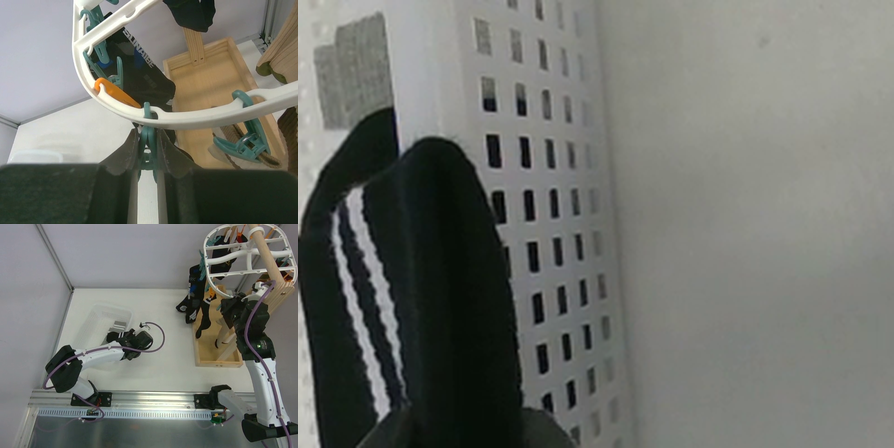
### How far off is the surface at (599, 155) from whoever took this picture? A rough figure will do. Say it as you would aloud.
Nine inches

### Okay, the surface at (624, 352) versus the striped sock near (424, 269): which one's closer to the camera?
The striped sock near (424, 269)

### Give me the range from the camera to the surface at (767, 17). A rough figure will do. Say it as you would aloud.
Nine inches

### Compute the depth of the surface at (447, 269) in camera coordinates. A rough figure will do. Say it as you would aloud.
Five inches

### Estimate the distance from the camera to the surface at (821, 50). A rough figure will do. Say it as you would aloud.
Eight inches

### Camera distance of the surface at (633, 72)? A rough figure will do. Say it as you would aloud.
Nine inches

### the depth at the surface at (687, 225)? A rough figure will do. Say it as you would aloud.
Nine inches

